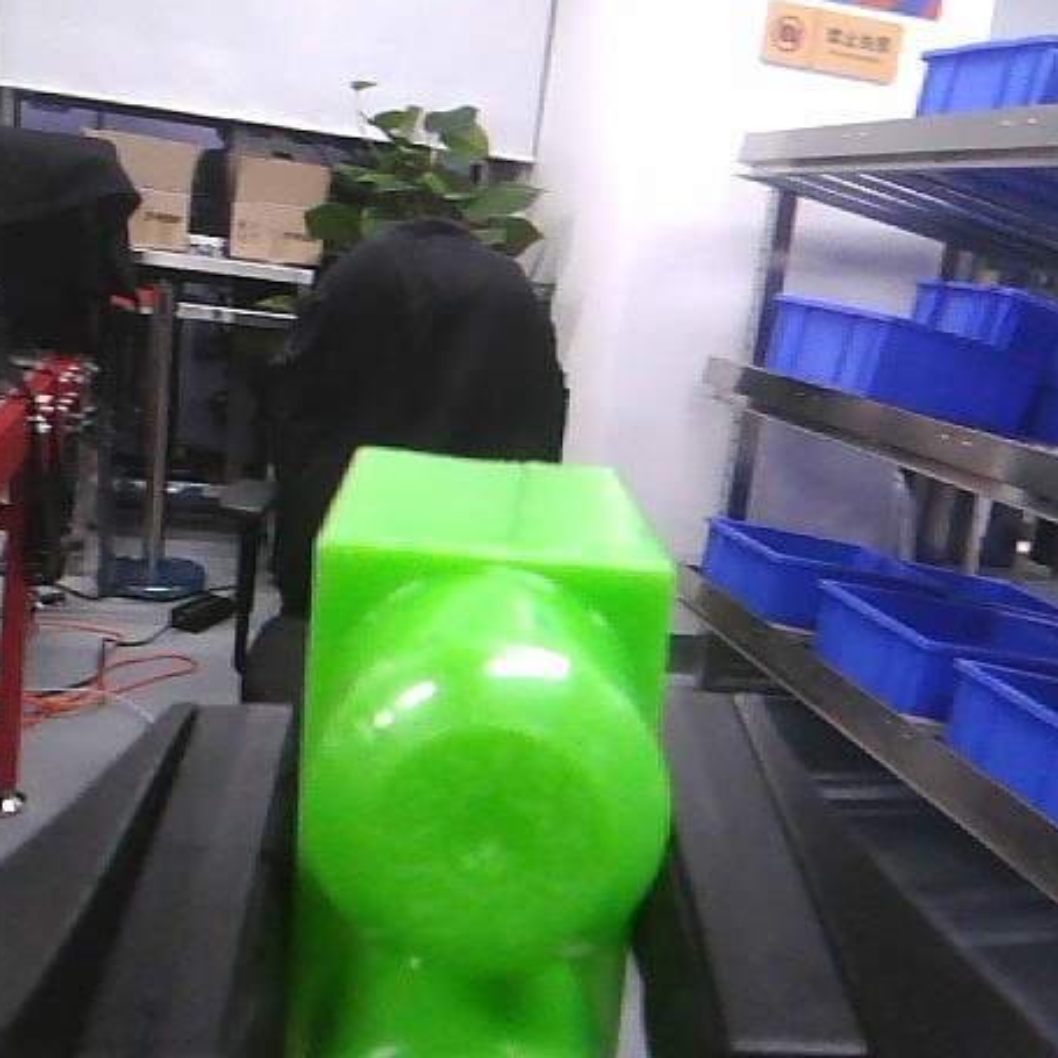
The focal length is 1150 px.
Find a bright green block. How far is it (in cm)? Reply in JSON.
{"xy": [482, 642], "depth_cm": 8.5}
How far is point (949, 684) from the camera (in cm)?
209.0
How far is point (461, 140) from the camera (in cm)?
325.7
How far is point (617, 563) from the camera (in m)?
0.095
